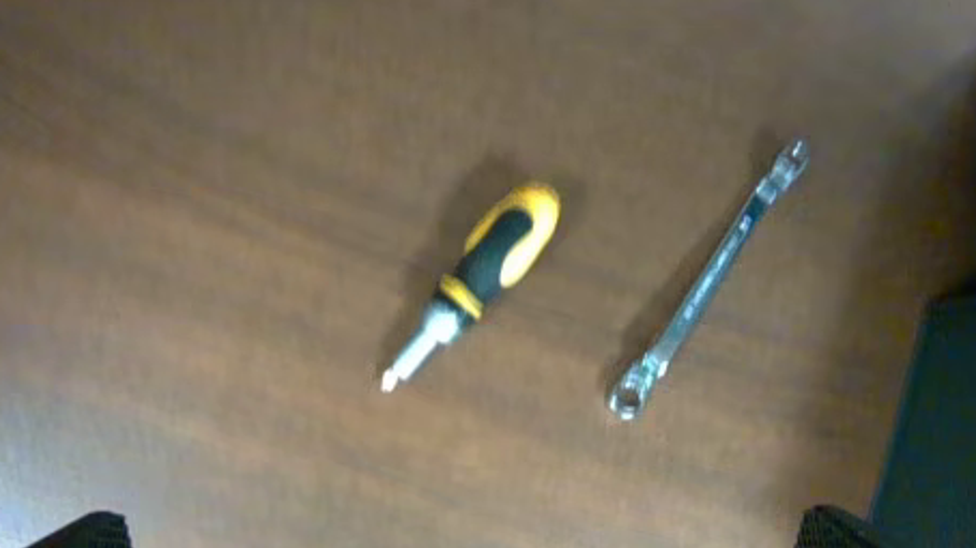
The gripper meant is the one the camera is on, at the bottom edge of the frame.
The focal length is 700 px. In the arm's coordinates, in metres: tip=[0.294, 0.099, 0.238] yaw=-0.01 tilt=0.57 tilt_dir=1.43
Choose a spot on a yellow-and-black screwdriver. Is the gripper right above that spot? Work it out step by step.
Yellow-and-black screwdriver: at (506, 241)
Spot straight below the gripper: (421, 425)
Error right in the image ≈ 0.036 m
Error up in the image ≈ 0.086 m
Image right, in the arm's axes = (cos(yaw), sin(yaw)) = (cos(-0.01), sin(-0.01)) = (1.000, -0.010)
Image up, in the arm's axes = (-sin(yaw), cos(yaw)) = (0.010, 1.000)
Move = error right × image right + error up × image up = 0.036 × (1.000, -0.010) + 0.086 × (0.010, 1.000) = (0.037, 0.086) m
New position = tip + move = (0.294, 0.099) + (0.037, 0.086) = (0.331, 0.185) m
Length of the move = √(0.037² + 0.086²) = 0.094 m
Lined up (within 0.02 m)? 0.094 ≥ 0.02, so no
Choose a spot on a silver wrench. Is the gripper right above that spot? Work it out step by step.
Silver wrench: at (630, 392)
Spot straight below the gripper: (421, 425)
Error right in the image ≈ 0.104 m
Error up in the image ≈ 0.018 m
Image right, in the arm's axes = (cos(yaw), sin(yaw)) = (cos(-0.01), sin(-0.01)) = (1.000, -0.010)
Image up, in the arm's axes = (-sin(yaw), cos(yaw)) = (0.010, 1.000)
Move = error right × image right + error up × image up = 0.104 × (1.000, -0.010) + 0.018 × (0.010, 1.000) = (0.104, 0.017) m
New position = tip + move = (0.294, 0.099) + (0.104, 0.017) = (0.398, 0.116) m
Length of the move = √(0.104² + 0.017²) = 0.105 m
Lined up (within 0.02 m)? 0.105 ≥ 0.02, so no
